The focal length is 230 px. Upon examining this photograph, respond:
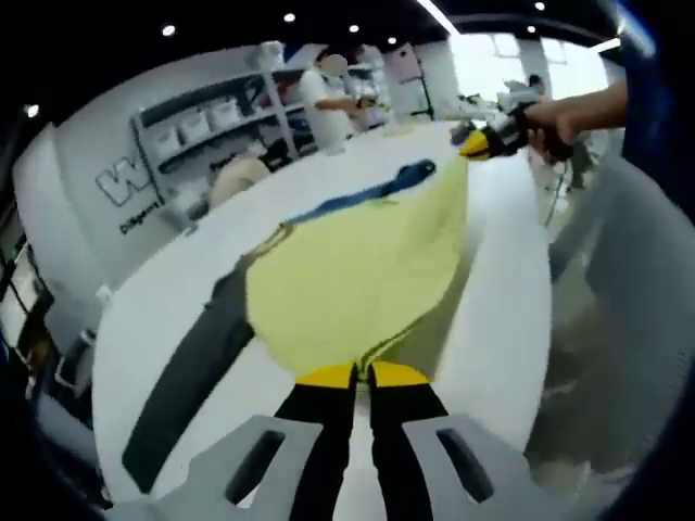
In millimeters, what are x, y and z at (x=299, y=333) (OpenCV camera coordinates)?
(-61, 81, 247)

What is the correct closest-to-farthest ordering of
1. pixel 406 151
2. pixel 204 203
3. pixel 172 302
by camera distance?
pixel 172 302 < pixel 406 151 < pixel 204 203

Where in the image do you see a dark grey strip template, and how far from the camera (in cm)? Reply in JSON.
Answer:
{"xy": [190, 373], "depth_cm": 22.2}

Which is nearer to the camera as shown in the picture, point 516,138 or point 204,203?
point 516,138

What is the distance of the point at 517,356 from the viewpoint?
164 millimetres

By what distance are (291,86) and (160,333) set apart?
3.266 meters

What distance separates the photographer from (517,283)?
22.9 cm

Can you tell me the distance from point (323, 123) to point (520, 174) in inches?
54.54

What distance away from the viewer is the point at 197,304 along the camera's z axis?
349mm

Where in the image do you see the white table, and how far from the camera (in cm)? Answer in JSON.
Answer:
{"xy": [163, 309], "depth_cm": 36.3}

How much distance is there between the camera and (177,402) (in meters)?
0.186

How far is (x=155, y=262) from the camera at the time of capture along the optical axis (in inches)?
24.81

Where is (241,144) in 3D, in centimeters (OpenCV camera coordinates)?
(-139.4, -146.1, 238.2)

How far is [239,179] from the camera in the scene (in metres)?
1.341

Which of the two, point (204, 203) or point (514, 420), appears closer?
point (514, 420)

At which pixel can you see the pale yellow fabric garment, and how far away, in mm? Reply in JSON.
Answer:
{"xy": [352, 276], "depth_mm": 305}

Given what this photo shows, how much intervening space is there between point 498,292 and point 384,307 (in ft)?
0.448

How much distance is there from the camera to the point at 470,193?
0.436 m

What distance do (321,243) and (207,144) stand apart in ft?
8.735

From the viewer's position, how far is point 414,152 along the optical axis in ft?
2.694
